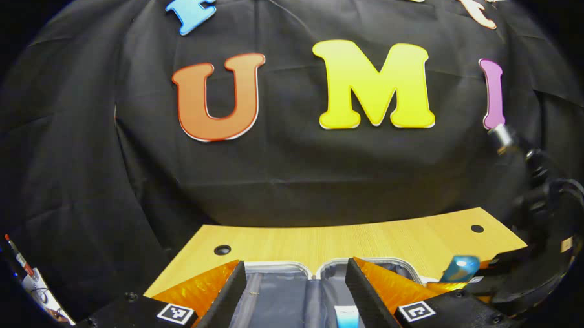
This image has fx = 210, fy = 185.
The picture puts the table @ [339, 241] at a depth of 52 cm.
A straight line from the spot at pixel [290, 76] to the table @ [339, 241] would be 53 cm long.
The straight-line distance between the spot at pixel [208, 42] and the spot at pixel [372, 203] is 77 cm.
The spot at pixel [374, 246] and the spot at pixel [180, 279] differ in depth, and the closer of them is the spot at pixel [180, 279].
The depth at the spot at pixel [372, 203] is 57 cm.
The spot at pixel [240, 179] and the spot at pixel [134, 146] sit about 41 cm from each other.
The spot at pixel [134, 146] lies at roughly 55 cm from the camera.
